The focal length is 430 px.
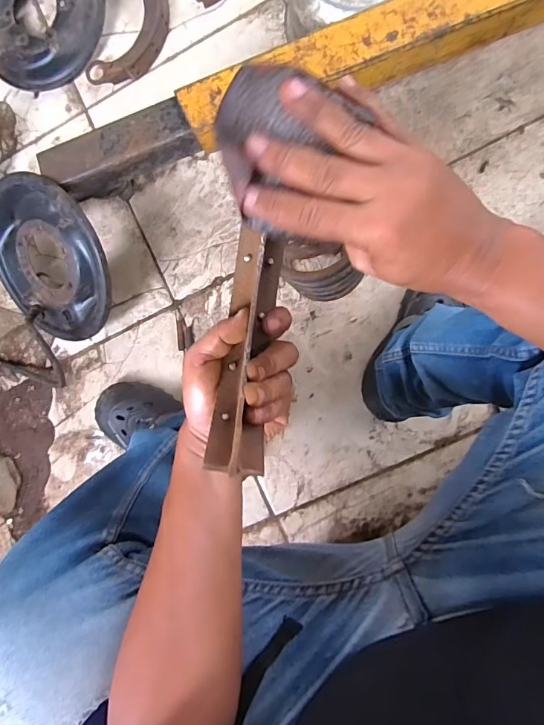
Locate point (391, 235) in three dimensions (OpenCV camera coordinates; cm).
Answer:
(6.3, -6.8, 22.6)

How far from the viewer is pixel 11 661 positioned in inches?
11.86

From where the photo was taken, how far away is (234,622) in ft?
1.068

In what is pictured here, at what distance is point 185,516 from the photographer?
33.1 centimetres

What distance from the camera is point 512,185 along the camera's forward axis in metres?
0.670

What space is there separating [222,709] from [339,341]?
1.699 feet

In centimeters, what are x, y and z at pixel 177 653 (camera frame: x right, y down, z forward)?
(-6.3, 19.0, 29.8)

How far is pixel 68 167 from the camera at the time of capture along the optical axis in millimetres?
590

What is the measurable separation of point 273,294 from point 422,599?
269 millimetres

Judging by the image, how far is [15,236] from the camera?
701mm

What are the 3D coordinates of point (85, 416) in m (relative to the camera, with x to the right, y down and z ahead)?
(-0.344, 0.096, 0.787)

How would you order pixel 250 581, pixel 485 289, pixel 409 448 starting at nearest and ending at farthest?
pixel 485 289, pixel 250 581, pixel 409 448

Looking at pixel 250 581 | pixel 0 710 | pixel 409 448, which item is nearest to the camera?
pixel 0 710

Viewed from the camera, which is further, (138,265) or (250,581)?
(138,265)

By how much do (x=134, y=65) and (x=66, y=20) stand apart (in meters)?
0.147

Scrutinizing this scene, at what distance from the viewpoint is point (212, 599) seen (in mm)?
318

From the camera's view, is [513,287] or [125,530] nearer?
[513,287]

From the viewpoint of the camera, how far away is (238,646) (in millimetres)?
324

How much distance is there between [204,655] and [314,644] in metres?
0.107

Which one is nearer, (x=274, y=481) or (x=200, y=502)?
(x=200, y=502)

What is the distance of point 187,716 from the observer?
0.288m

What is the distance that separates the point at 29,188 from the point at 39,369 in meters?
0.336

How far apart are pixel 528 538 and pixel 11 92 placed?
1029mm
